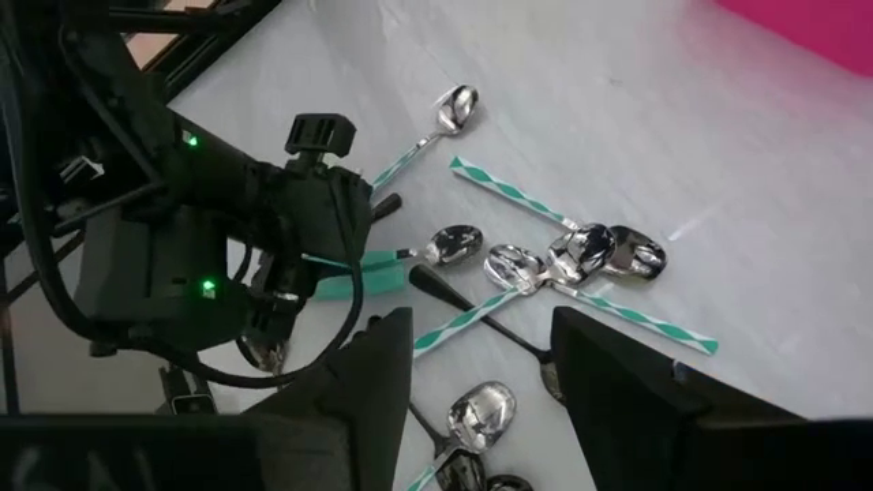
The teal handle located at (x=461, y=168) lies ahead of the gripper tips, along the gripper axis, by 0.310 meters.
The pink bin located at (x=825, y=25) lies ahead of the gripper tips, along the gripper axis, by 0.251 meters.
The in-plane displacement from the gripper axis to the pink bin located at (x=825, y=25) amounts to 0.264 meters to the right and 0.095 meters up.
